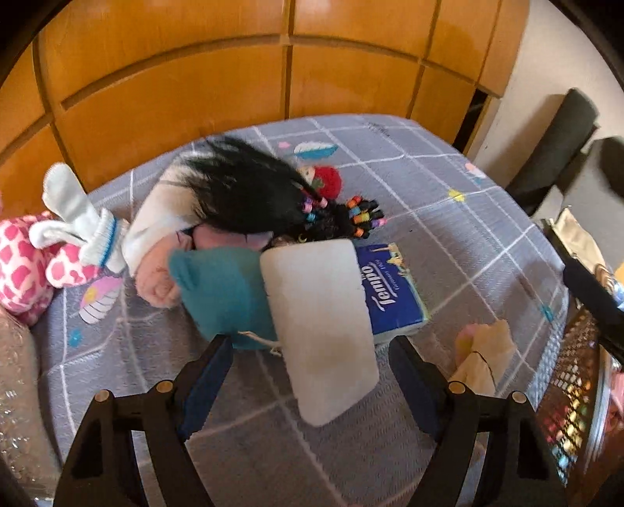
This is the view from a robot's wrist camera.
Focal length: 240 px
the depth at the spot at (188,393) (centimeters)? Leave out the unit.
6.2
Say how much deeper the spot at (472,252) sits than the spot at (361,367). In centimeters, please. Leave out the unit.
10.2
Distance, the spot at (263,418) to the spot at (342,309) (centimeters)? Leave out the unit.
8.9
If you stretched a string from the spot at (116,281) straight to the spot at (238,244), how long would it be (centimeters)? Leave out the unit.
13.4
